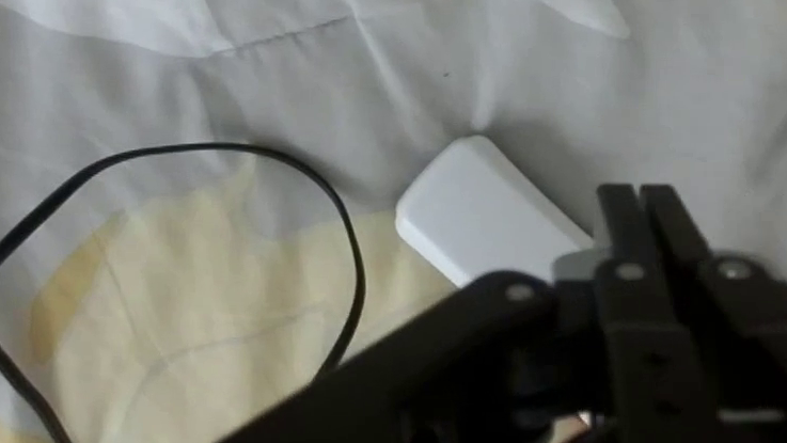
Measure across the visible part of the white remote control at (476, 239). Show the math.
Actual size ≈ 4.4 cm
Opposite edges: (443, 273), (530, 184)
Size in pixels = √((530 − 443)² + (273 − 184)²) = 124 px
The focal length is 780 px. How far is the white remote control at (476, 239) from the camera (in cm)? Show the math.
Depth = focal length × actual size ÷ size in pixels = 780 × 4.4 ÷ 124 = 27.7 cm
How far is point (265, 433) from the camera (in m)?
0.090
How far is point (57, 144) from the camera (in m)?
0.284
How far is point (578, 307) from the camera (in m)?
0.125
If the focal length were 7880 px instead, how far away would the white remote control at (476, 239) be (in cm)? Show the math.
Depth = focal length × actual size ÷ size in pixels = 7880 × 4.4 ÷ 124 = 279.6 cm
